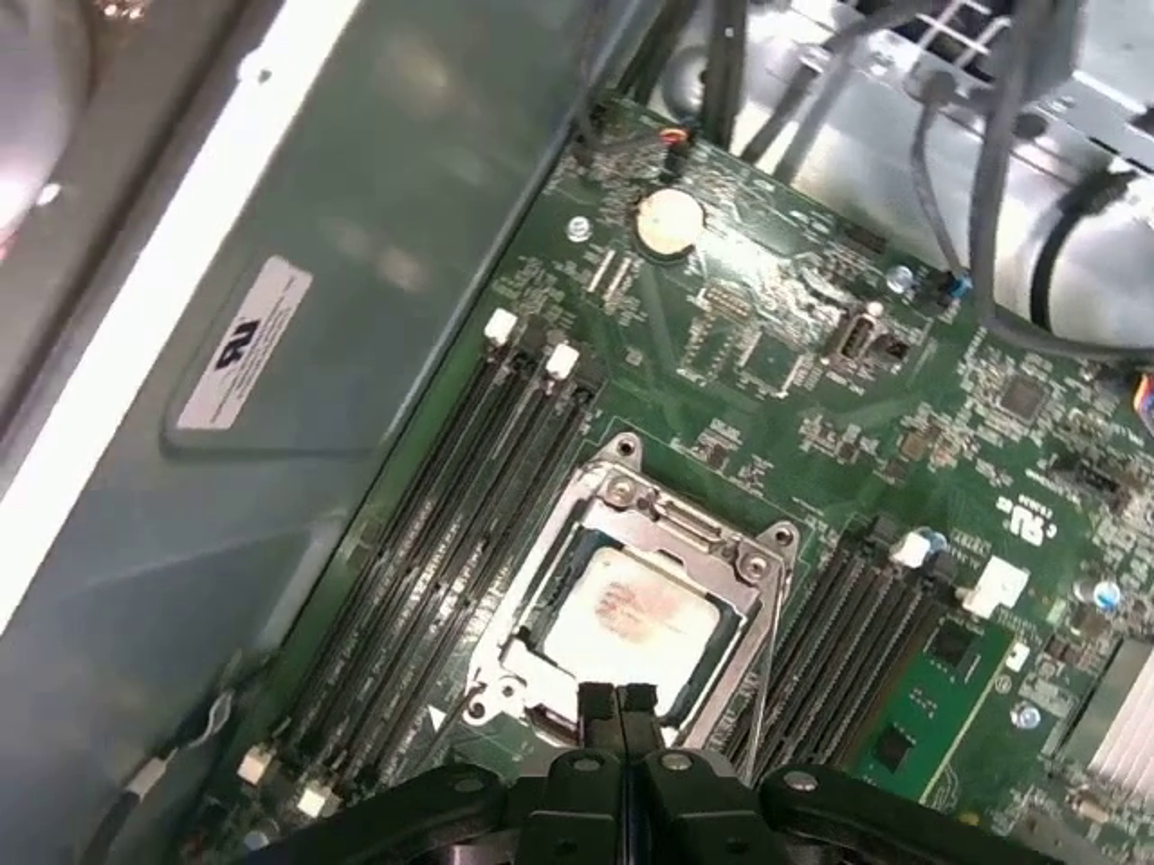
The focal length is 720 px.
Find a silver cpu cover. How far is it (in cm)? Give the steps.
Location: (635, 586)
Opposite edges: (523, 563), (739, 683)
Size in pixels = √((739 − 523)² + (683 − 563)²) = 247 px
Actual size ≈ 7.6 cm
Distance from the camera = focal length × actual size / size in pixels = 720 × 7.6 / 247 = 22.2 cm
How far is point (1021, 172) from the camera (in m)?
0.233
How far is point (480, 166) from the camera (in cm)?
17.0
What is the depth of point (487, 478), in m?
0.221
